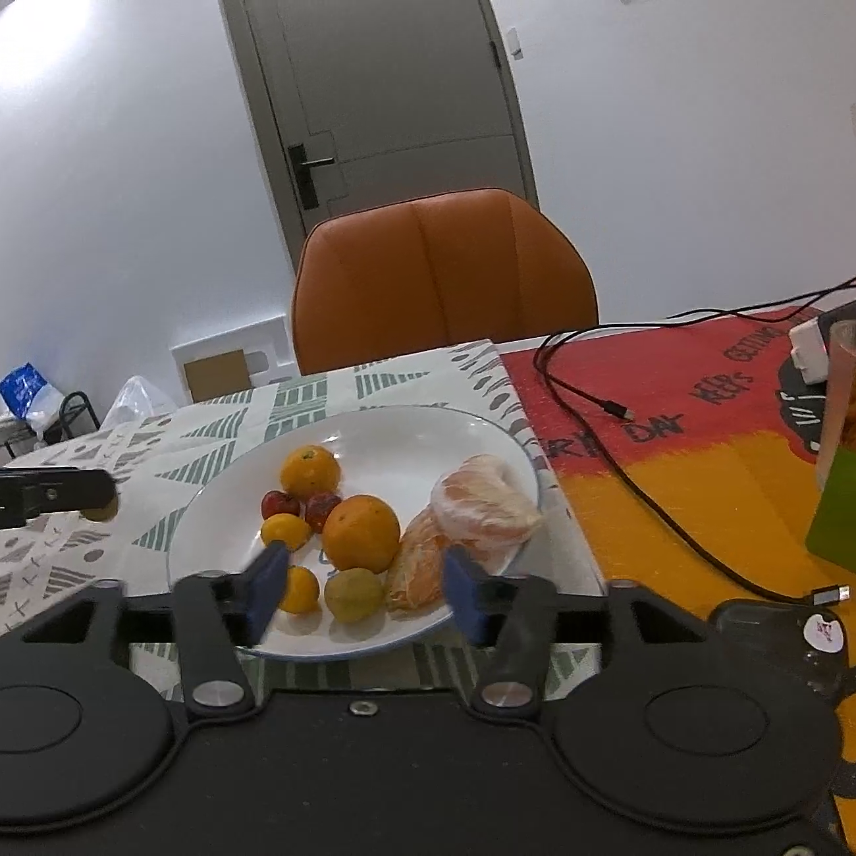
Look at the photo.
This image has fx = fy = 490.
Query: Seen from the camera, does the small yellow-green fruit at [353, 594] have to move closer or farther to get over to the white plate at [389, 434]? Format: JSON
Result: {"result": "farther"}
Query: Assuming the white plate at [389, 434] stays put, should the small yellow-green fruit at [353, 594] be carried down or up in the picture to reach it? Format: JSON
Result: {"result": "up"}
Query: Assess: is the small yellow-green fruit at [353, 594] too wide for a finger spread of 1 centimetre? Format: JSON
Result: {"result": true}
